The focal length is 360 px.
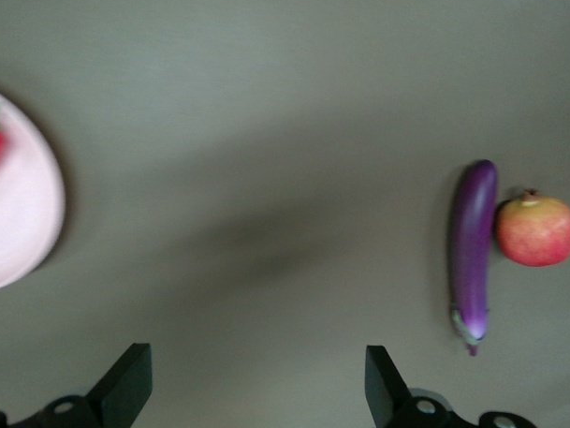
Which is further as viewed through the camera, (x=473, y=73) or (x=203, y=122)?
(x=473, y=73)

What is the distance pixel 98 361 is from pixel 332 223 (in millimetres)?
296

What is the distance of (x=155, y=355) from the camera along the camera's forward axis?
40.0cm

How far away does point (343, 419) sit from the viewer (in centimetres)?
47.2

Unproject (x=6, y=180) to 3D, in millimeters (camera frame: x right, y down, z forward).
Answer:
(-249, -30, 320)

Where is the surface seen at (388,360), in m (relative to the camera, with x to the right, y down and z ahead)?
(0.038, 0.054, 0.134)

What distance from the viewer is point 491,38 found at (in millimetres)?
368

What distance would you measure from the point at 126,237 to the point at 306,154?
7.81 inches

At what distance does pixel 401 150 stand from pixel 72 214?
33.7 cm

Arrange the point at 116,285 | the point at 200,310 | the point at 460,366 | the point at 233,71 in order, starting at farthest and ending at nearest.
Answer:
the point at 460,366, the point at 200,310, the point at 116,285, the point at 233,71

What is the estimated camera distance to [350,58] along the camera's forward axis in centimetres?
34.9

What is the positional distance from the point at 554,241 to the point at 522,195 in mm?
73

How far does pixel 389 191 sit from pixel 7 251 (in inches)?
15.10

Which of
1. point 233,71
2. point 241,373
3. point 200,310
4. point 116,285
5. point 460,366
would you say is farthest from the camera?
point 460,366

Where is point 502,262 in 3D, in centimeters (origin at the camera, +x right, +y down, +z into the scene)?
(26.8, 6.0, 44.6)

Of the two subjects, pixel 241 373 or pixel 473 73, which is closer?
pixel 473 73

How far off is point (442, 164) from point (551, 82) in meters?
0.146

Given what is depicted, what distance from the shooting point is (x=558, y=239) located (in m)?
0.369

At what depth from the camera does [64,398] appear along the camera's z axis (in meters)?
0.105

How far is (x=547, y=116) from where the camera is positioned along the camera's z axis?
1.319ft

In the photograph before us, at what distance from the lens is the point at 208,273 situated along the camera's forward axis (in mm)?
385

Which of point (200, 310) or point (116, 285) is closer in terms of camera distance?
point (116, 285)

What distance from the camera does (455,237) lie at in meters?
0.400
